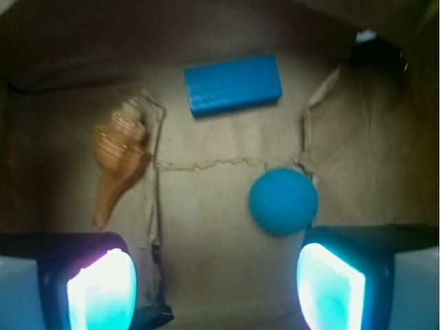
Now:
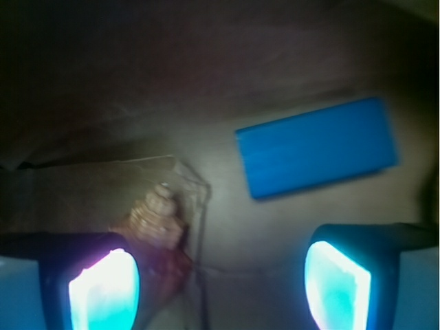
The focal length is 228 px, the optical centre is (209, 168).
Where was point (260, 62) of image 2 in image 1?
[200, 27]
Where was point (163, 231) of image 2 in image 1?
[133, 125]
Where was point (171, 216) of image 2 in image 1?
[139, 120]
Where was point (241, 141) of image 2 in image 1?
[188, 77]
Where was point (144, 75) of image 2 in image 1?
[124, 28]
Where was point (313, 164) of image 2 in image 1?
[230, 93]
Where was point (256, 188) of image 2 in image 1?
[196, 107]
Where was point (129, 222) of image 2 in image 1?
[110, 120]
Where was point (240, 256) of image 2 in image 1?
[184, 155]
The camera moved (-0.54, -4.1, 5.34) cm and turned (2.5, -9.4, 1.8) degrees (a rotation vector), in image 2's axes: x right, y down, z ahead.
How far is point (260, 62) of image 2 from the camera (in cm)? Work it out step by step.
Match in image 1: (200, 27)
Lens distortion: small
Without the rotation = (200, 27) rotated by (-2.5, 9.4, -1.8) degrees = (233, 39)
Parallax in x = 233 - 260 = -27 px
Pixels from centre = 233 - 209 = 24 px
Depth = (focal length · move right - pixels from centre · move ahead) / parallax = (228 · (-0.54) - 24 · 5.34) / (-27) = (-123.12 - 128.16) / (-27) = -251.28 / (-27) = 9.3 cm
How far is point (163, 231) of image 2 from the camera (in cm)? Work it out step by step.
Match in image 1: (133, 125)
Lens distortion: small
Without the rotation = (133, 125) rotated by (-2.5, 9.4, -1.8) degrees = (172, 138)
Parallax in y = 138 - 231 = -93 px
Pixels from centre = 138 - 168 = -30 px
Depth = (focal length · move down - pixels from centre · move ahead) / parallax = (228 · (-4.1) - (-30) · 5.34) / (-93) = (-934.8 - (-160.2)) / (-93) = -774.6 / (-93) = 8.3 cm
